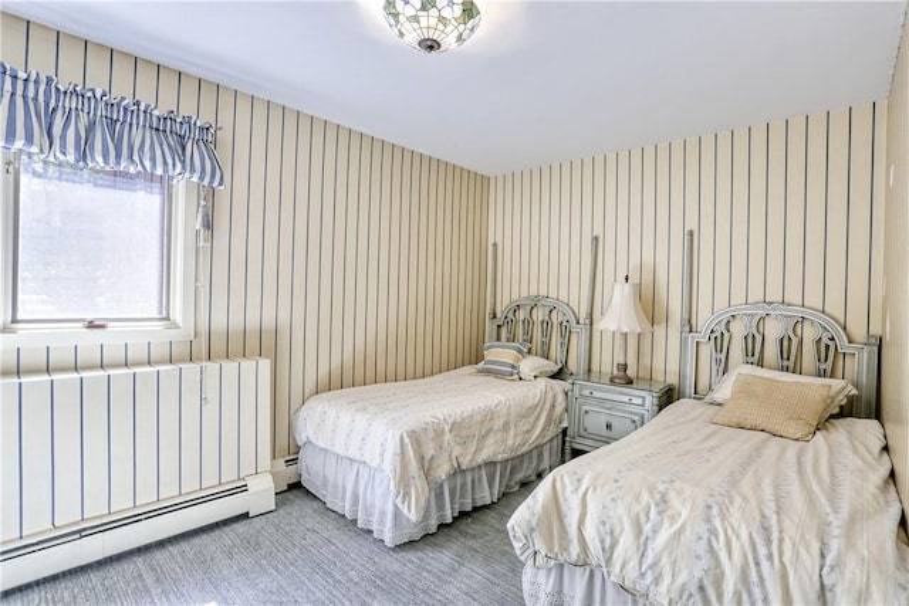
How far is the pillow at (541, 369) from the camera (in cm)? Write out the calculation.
Endpoints: (519, 367), (560, 367)
Actual span ~ 32.4 cm
Span in the image = 560 - 519 = 41 px
Focal length ~ 460 px
Depth = focal length * actual span / span in the image = 460 * 32.4 / 41 = 363.5 cm
